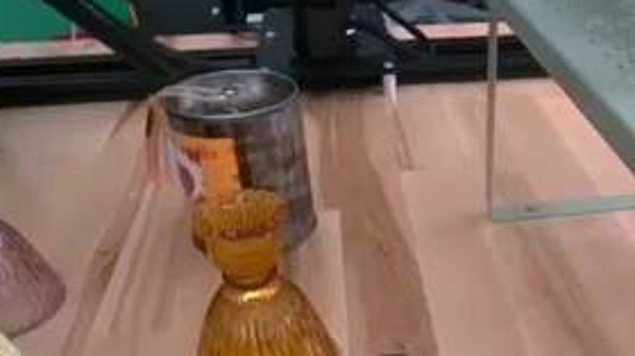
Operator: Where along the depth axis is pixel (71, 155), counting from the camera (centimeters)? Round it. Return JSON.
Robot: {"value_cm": 61}
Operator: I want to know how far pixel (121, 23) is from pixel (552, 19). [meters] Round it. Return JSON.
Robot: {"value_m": 0.46}
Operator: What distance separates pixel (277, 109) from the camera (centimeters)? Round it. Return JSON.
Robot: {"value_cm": 43}
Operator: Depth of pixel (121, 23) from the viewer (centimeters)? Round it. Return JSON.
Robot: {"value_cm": 70}
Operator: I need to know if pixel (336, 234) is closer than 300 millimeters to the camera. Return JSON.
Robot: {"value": false}
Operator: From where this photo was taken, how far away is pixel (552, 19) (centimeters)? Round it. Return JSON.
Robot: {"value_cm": 33}
